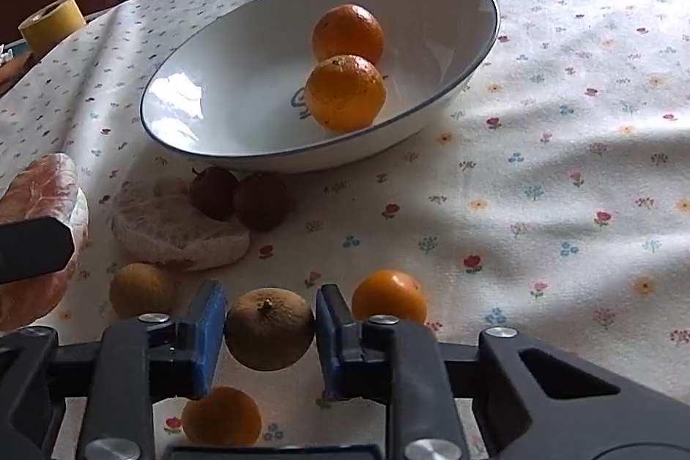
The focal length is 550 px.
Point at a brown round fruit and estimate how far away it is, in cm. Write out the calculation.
Location: (267, 323)
Opposite edges: (269, 288), (269, 370)
Apparent size = 370 - 288 = 82 px
Physical size ~ 2.0 cm
Depth = focal length * physical size / apparent size = 550 * 2.0 / 82 = 13.4 cm
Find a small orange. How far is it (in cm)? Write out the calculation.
Location: (345, 88)
Opposite edges: (323, 125), (367, 60)
Apparent size = sqrt((367 - 323)**2 + (125 - 60)**2) = 78 px
Physical size ~ 4.0 cm
Depth = focal length * physical size / apparent size = 550 * 4.0 / 78 = 28.2 cm
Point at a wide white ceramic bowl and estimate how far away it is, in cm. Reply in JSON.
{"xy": [223, 102], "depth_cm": 33.7}
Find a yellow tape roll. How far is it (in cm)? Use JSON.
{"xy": [60, 19], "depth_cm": 61.1}
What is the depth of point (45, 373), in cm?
7.9
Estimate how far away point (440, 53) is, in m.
0.292
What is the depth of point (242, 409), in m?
0.158
